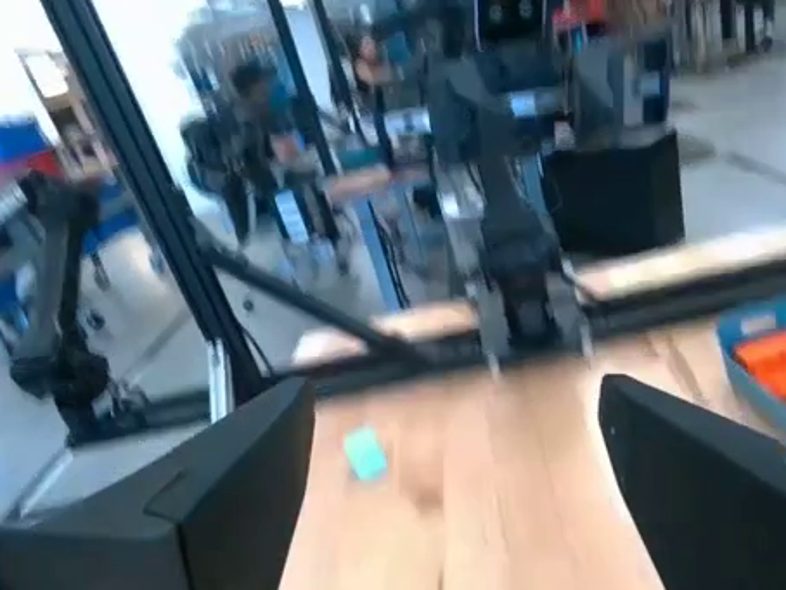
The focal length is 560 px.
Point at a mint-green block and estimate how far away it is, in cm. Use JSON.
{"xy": [367, 461], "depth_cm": 54.7}
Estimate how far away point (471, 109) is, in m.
0.369
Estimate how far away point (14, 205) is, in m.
0.665
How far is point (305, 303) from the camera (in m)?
0.646
